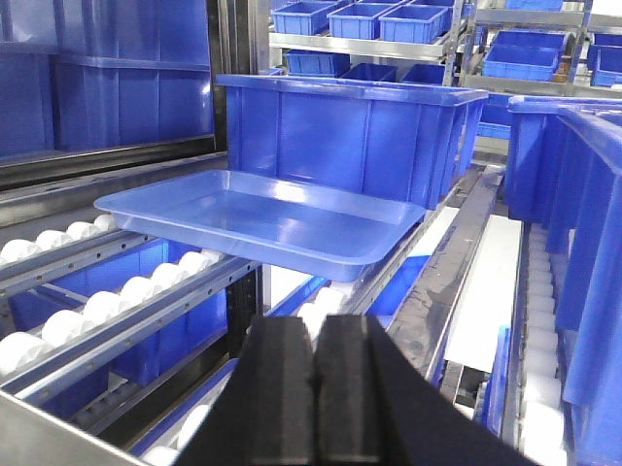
Find the distance between pixel (260,242) and the camera. Report lengths in cm. Leave out the unit.
45.2

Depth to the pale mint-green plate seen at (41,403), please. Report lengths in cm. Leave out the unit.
Pale mint-green plate not visible

Point to any tray.
(282,218)

